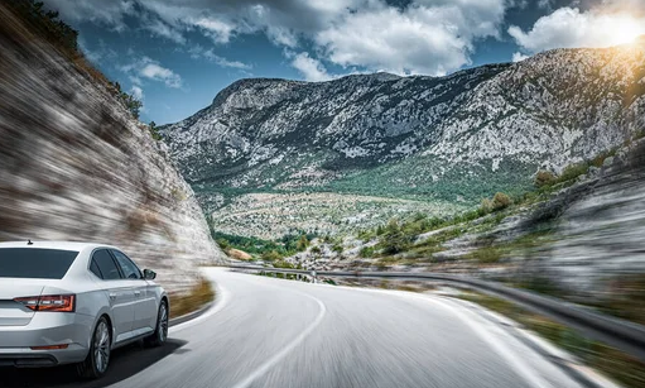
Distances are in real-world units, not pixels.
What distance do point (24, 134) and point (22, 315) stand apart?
766 cm

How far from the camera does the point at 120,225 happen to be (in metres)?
14.0

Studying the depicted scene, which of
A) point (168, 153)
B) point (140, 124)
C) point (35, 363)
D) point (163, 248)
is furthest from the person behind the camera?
point (168, 153)

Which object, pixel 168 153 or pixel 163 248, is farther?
pixel 168 153

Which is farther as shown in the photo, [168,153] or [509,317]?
[168,153]

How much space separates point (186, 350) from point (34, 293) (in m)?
3.19

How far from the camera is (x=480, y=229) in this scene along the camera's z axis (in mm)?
34577

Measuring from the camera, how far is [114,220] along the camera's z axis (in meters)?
13.8

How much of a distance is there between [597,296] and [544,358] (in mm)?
6164

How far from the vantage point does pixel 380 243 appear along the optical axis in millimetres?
47810

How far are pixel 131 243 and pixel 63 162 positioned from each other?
8.23 feet

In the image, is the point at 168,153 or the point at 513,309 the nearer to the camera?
the point at 513,309

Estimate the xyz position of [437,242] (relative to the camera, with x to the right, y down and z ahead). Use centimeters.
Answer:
(783, 327, 3794)

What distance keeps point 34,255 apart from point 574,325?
23.0ft

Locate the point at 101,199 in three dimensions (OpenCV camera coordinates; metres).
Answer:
(-5.36, 0.13, 13.85)

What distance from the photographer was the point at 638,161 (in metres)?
18.6

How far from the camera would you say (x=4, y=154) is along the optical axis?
10.9 m

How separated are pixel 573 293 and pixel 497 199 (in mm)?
28936

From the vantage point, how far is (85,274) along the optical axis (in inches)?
248

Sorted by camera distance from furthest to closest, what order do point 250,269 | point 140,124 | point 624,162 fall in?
point 250,269 > point 140,124 > point 624,162

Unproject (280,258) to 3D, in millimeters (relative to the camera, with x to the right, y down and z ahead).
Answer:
(-5571, 8657, 75456)

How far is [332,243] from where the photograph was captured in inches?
2518

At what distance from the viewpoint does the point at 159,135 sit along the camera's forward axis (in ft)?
114
